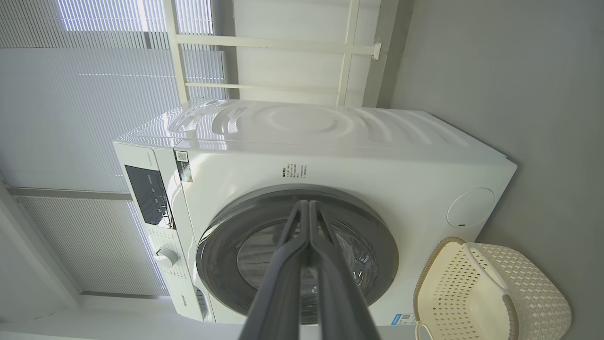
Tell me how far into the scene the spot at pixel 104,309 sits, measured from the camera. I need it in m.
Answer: It's about 1.824 m away.
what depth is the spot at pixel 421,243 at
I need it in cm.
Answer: Its depth is about 52.4 cm.
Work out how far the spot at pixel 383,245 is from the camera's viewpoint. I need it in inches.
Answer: 18.2 in or so.
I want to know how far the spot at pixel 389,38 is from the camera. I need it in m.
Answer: 0.955 m or so.
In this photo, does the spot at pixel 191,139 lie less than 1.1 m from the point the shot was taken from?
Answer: Yes
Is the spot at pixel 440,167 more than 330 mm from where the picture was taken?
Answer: Yes
